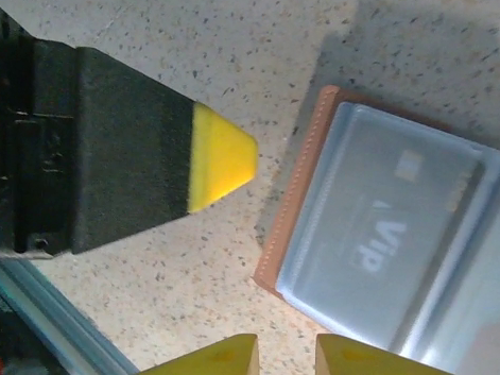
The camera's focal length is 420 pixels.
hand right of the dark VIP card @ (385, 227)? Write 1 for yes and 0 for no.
0

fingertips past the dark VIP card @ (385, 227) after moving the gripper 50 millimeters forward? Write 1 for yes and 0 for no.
0

